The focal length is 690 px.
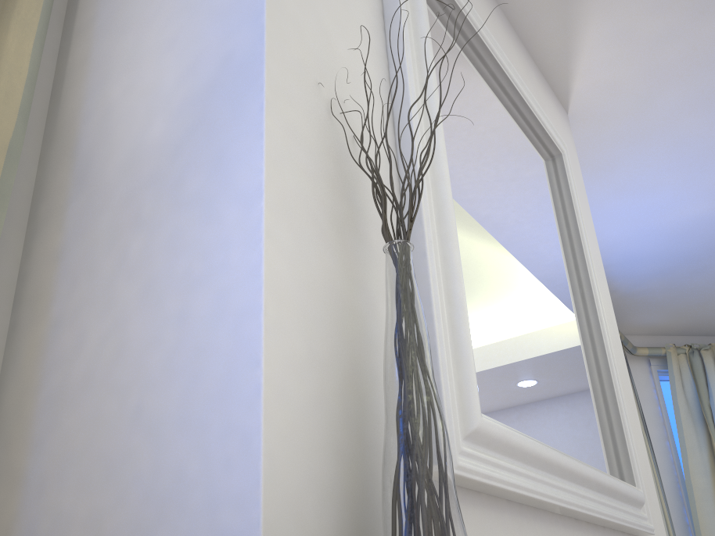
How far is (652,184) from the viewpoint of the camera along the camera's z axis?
2.42 metres

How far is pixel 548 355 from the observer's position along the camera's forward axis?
1.14 meters

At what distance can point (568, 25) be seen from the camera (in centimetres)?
178

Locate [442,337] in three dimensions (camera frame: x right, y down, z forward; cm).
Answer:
(9, 8, 76)

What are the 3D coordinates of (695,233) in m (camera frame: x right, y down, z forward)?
(1.34, -0.14, 2.73)

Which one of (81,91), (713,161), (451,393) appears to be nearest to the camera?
(451,393)

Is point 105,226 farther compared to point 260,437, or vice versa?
point 105,226

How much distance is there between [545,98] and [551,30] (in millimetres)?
171

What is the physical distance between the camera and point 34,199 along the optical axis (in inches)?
34.4

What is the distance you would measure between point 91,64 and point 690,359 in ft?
11.2

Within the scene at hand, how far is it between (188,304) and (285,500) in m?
0.20

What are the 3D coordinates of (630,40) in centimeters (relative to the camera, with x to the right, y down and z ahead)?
(71, -59, 183)

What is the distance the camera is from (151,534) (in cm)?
54

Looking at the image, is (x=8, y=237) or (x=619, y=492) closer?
(x=8, y=237)

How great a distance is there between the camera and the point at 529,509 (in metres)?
0.90

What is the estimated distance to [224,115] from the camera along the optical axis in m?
0.70

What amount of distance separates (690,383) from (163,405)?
137 inches

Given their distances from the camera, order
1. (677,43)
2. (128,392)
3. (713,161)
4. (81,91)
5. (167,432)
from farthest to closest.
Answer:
(713,161)
(677,43)
(81,91)
(128,392)
(167,432)

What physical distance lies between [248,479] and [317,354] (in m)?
0.14

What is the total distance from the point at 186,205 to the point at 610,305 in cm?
135

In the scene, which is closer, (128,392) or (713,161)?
(128,392)

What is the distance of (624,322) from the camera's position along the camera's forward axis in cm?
350

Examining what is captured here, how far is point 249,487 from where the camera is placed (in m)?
0.50
